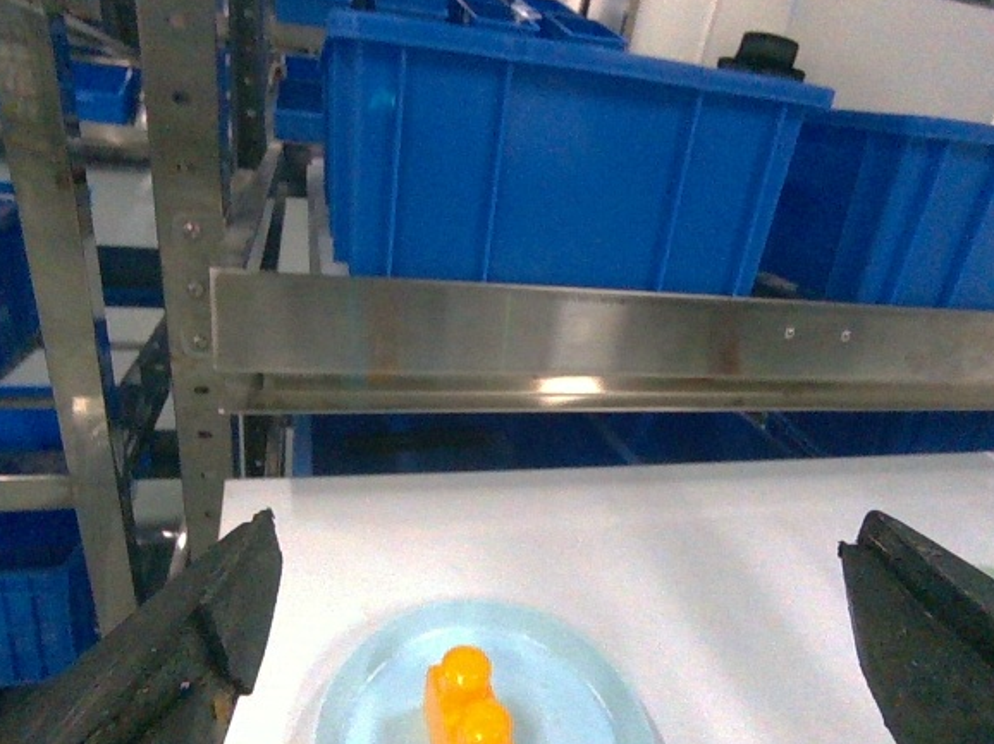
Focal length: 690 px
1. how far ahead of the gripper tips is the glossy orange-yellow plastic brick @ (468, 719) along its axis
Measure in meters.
0.132 m or so.
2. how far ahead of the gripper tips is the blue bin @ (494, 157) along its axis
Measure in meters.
0.393 m or so.
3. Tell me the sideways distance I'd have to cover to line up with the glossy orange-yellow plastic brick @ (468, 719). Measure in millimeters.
23 mm to the left, approximately.
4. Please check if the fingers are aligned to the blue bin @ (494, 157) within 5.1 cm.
Yep.
